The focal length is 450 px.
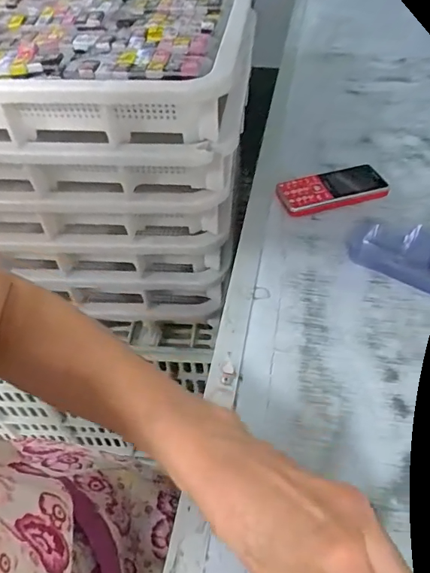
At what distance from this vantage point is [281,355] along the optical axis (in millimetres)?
383

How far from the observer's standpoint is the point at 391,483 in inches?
12.13

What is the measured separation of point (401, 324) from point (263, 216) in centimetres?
19.0

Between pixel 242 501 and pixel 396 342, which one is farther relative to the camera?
pixel 396 342

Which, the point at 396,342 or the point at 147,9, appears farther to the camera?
the point at 147,9

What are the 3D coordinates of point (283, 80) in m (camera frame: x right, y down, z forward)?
(0.114, -0.345, 0.750)

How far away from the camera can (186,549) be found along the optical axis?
0.936ft

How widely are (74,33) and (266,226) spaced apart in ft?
1.05

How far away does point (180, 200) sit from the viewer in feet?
1.62

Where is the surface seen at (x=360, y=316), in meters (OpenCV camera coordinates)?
(0.132, 0.027, 0.406)

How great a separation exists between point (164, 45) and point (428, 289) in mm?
371

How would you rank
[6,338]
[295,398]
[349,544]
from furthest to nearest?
[295,398] → [6,338] → [349,544]

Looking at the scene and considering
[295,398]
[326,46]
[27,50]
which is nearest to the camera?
[295,398]

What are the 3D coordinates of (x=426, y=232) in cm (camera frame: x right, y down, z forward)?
(21.0, -5.3, 44.6)

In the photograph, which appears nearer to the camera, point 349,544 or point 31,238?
point 349,544

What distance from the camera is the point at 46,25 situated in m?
0.55

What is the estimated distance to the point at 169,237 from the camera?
532 mm

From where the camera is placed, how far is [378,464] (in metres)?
0.32

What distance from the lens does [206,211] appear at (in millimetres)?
498

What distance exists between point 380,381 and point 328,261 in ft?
0.45

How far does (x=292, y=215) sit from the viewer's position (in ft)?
1.62

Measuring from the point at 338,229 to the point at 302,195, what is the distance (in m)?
0.06
